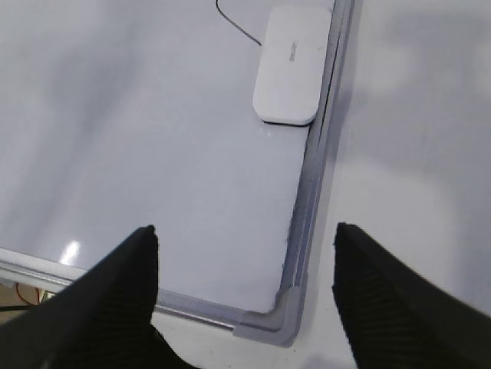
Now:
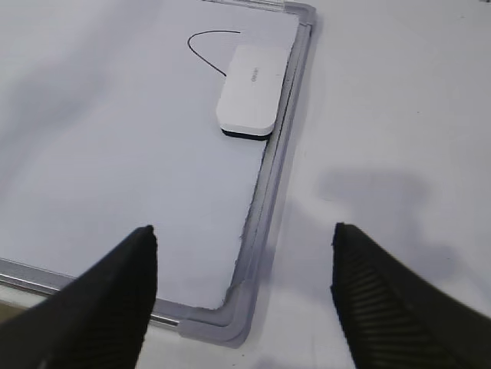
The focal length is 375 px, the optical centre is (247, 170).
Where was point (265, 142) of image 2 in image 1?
[307, 130]
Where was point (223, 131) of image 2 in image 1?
[261, 120]
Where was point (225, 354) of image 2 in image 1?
[278, 349]
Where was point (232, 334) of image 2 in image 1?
[283, 339]
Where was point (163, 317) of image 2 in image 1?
[219, 321]
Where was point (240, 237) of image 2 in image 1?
[286, 240]
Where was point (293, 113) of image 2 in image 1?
[338, 86]
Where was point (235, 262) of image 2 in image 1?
[282, 266]
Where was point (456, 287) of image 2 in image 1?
out of view
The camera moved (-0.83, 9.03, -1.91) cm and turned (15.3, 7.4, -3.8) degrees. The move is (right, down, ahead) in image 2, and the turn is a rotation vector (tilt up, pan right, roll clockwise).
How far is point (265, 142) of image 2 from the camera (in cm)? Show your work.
In image 1: (307, 130)
Lens distortion: small
Without the rotation = (307, 130) rotated by (-15.3, -7.4, 3.8) degrees = (257, 233)
Disparity in y = 233 - 142 = 91 px
Pixels from centre = 233 - 170 = 63 px
Depth = (focal length * move down - pixels from centre * move ahead) / disparity = (375 * 9.03 - 63 * (-1.91)) / 91 = (3386.25 - (-120.33)) / 91 = 3506.58 / 91 = 38.5 cm
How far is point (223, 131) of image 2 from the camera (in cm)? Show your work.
In image 1: (261, 120)
Lens distortion: small
Without the rotation = (261, 120) rotated by (-15.3, -7.4, 3.8) degrees = (212, 220)
Disparity in y = 220 - 131 = 89 px
Pixels from centre = 220 - 170 = 50 px
Depth = (focal length * move down - pixels from centre * move ahead) / disparity = (375 * 9.03 - 50 * (-1.91)) / 89 = (3386.25 - (-95.5)) / 89 = 3481.75 / 89 = 39.1 cm
